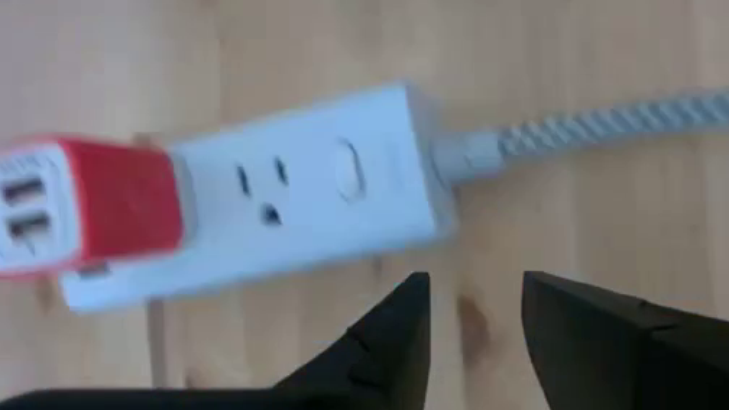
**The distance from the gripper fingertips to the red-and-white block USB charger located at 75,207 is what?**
Roughly 0.094 m.

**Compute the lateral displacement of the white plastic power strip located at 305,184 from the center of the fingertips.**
Left: 0.047 m.

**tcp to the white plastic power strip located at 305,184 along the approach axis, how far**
Roughly 0.035 m.

